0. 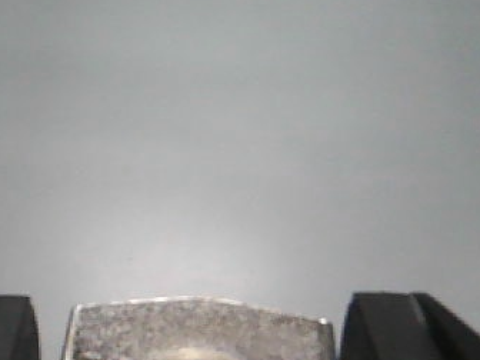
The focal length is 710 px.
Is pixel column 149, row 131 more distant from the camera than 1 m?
Yes.

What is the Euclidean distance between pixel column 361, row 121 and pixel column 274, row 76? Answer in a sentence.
Pixel column 361, row 121 and pixel column 274, row 76 are 0.23 m apart.

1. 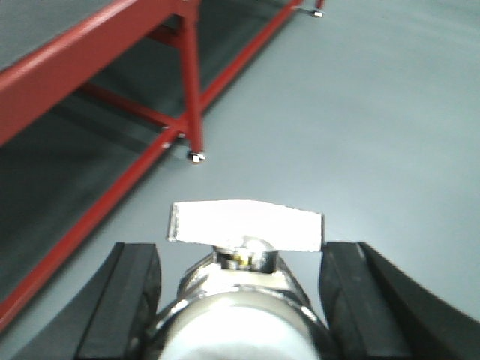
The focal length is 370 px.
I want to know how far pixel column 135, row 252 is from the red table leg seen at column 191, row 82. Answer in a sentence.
As the crow flies, pixel column 135, row 252 to the red table leg seen at column 191, row 82 is 1.06 m.

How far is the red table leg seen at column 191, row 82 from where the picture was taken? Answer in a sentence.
The range from the camera to the red table leg seen at column 191, row 82 is 1.13 m.

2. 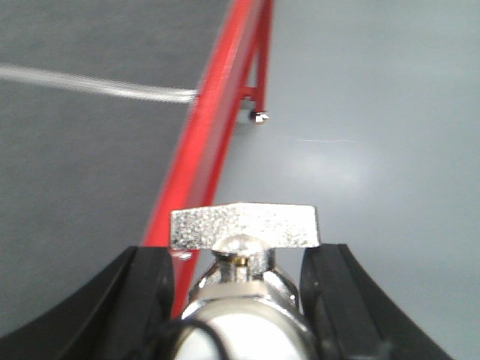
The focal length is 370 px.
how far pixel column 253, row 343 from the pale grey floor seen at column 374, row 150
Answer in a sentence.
The actual distance between pixel column 253, row 343 and the pale grey floor seen at column 374, row 150 is close to 1.52 m.

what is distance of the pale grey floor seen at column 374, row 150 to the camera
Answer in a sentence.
In this image, the depth of the pale grey floor seen at column 374, row 150 is roughly 1.49 m.

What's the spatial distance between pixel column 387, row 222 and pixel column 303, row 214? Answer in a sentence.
Going straight from pixel column 387, row 222 to pixel column 303, row 214 covers 1.36 m.

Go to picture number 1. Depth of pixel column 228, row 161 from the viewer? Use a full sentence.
The distance between the camera and pixel column 228, row 161 comes out to 1.52 m.

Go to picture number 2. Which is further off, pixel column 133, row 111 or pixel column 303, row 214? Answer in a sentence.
Of pixel column 133, row 111 and pixel column 303, row 214, the more distant from the viewpoint is pixel column 133, row 111.

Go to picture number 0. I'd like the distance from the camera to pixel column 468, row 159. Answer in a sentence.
Relative to the camera, pixel column 468, row 159 sits at a depth of 1.55 m.

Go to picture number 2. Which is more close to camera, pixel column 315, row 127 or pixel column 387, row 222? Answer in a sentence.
Looking at pixel column 315, row 127 and pixel column 387, row 222, the camera sits closer to pixel column 387, row 222.

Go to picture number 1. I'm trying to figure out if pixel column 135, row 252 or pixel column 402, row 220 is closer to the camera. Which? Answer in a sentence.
Pixel column 135, row 252 and pixel column 402, row 220 differ in depth, and the closer of them is pixel column 135, row 252.

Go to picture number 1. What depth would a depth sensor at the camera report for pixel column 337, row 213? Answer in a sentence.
The picture puts pixel column 337, row 213 at a depth of 1.37 m.

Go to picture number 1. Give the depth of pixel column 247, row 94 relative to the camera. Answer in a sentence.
The distance between the lens and pixel column 247, row 94 is 1.81 m.

